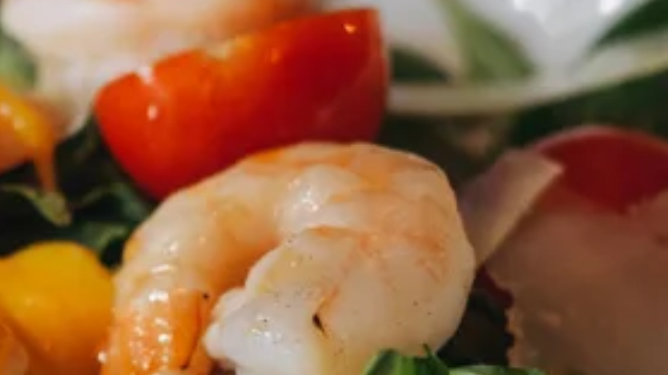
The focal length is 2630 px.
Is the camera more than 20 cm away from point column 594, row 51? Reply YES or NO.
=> YES.
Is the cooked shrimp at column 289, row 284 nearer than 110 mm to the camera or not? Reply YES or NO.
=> NO.
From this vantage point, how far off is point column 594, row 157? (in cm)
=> 32 cm.
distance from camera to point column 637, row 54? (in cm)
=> 35 cm.
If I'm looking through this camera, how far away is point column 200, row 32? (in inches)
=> 13 in.
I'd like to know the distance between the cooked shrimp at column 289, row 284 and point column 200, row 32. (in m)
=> 0.07 m.
